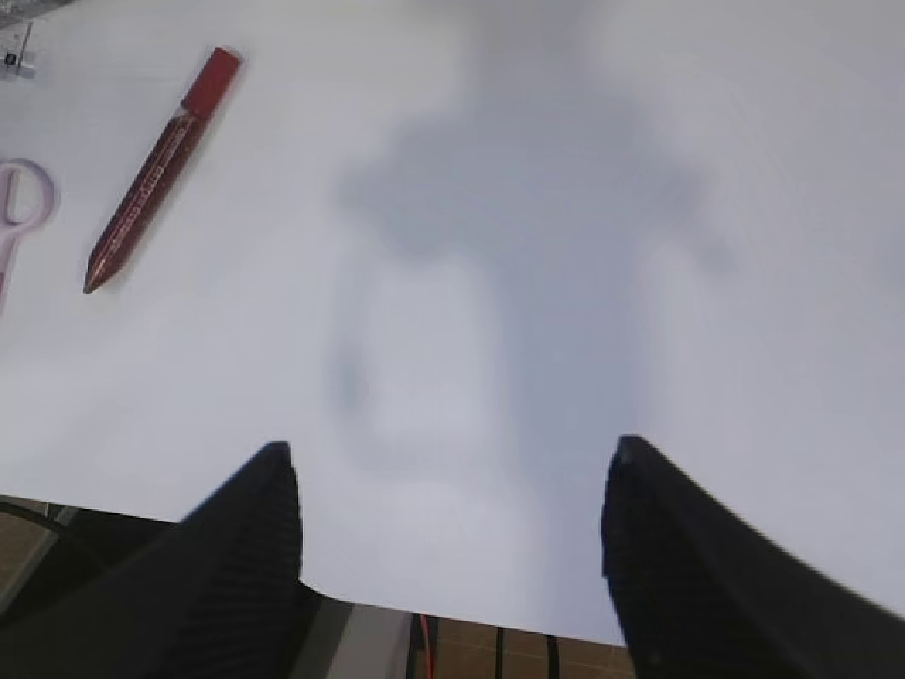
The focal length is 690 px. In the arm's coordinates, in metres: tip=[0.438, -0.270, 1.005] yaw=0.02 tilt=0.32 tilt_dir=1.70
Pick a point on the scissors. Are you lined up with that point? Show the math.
Scissors: pixel (14, 170)
Where the gripper would land: (457, 317)
Offset right in the picture ≈ -0.211 m
Offset up in the picture ≈ 0.070 m
Picture right, in the arm's axes = (cos(yaw), sin(yaw)) = (cos(0.02), sin(0.02)) = (1.000, 0.020)
Picture up, in the arm's axes = (-sin(yaw), cos(yaw)) = (-0.020, 1.000)
Move = offset right × picture right + offset up × picture up = -0.211 × (1.000, 0.020) + 0.070 × (-0.020, 1.000) = (-0.212, 0.066) m
Target = tip + move = (0.438, -0.270) + (-0.212, 0.066) = (0.226, -0.204) m
Distance to move = √((-0.212)² + 0.066²) = 0.222 m
Lined up (within 0.02 m)? 0.222 ≥ 0.02, so no
